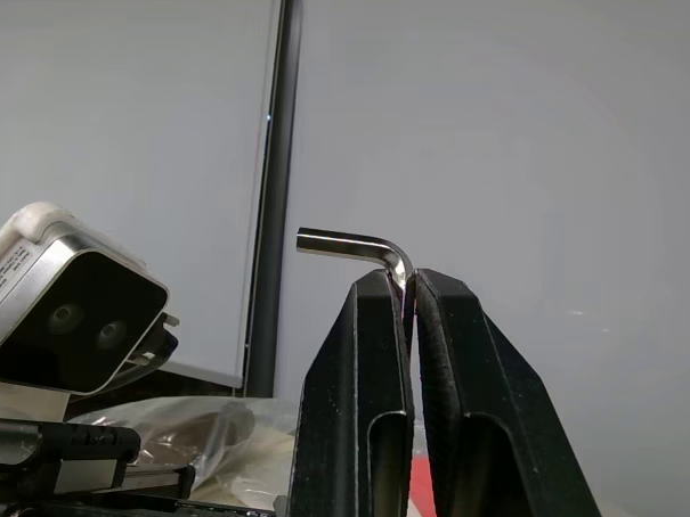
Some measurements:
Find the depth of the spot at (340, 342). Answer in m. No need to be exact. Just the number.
0.07

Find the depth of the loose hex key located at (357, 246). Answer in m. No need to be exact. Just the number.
0.11

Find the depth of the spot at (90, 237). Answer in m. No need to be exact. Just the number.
0.12

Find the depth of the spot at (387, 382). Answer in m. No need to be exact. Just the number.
0.06

